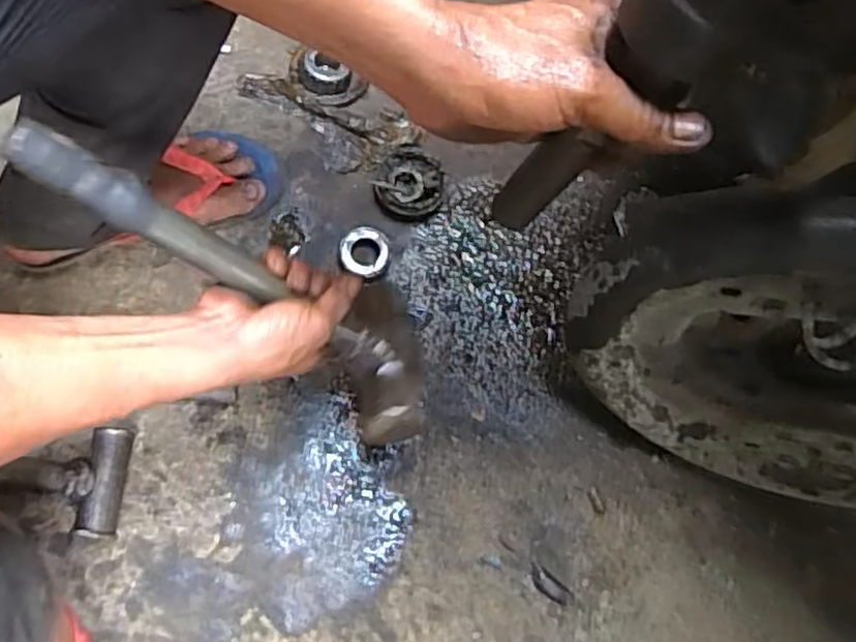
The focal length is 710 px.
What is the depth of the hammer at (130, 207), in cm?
47.7
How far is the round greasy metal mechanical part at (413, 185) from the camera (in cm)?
72.1
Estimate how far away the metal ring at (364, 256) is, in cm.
69.8
